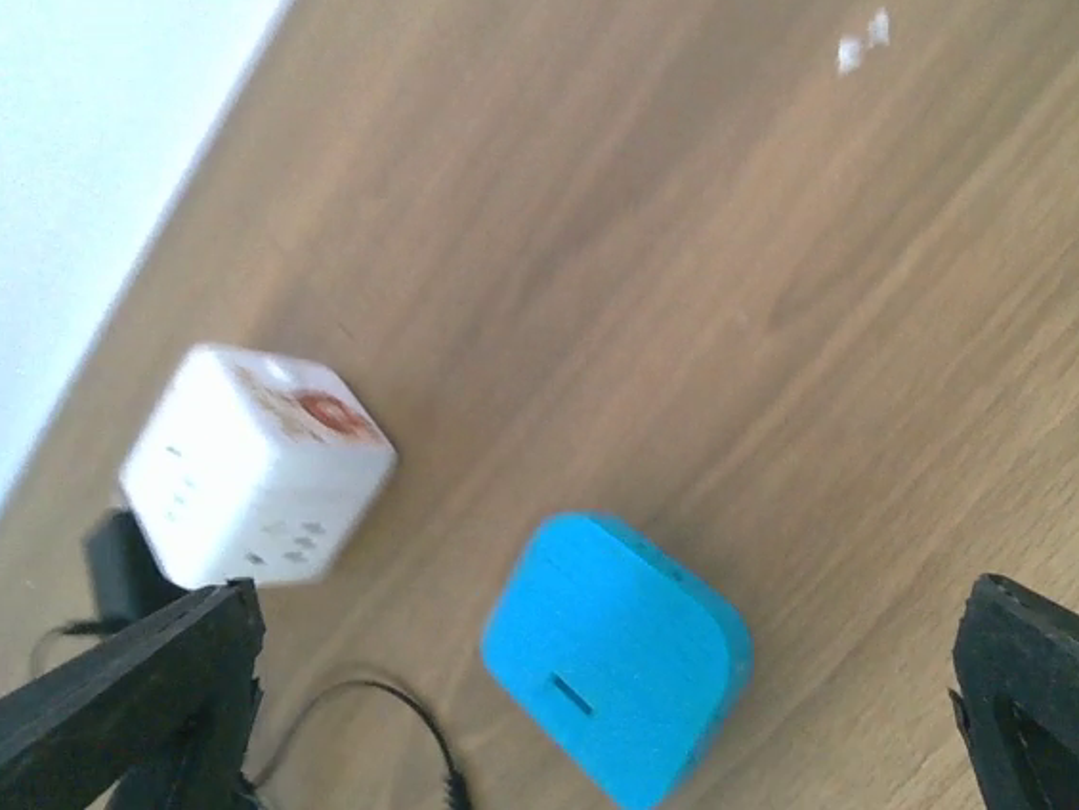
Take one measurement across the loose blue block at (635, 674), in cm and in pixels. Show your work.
Actual span ≈ 6.6 cm
Opposite edges: (509, 579), (714, 733)
Apparent span = sqrt((714 - 509)^2 + (733 - 579)^2) = 256 px
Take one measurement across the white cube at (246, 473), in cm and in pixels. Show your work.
Actual span ≈ 7.5 cm
Opposite edges: (148, 417), (352, 533)
Apparent span = sqrt((352 - 148)^2 + (533 - 417)^2) = 235 px
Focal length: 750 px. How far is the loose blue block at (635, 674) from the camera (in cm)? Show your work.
Depth = focal length * actual span / apparent span = 750 * 6.6 / 256 = 19.3 cm
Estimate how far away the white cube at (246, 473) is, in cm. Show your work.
Depth = focal length * actual span / apparent span = 750 * 7.5 / 235 = 23.9 cm
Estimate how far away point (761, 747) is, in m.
0.181
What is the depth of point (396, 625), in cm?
24.8
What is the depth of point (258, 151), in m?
0.337
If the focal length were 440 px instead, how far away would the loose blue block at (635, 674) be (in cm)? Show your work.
Depth = focal length * actual span / apparent span = 440 * 6.6 / 256 = 11.3 cm
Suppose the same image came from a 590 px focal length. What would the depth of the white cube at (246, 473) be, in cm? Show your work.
Depth = focal length * actual span / apparent span = 590 * 7.5 / 235 = 18.8 cm
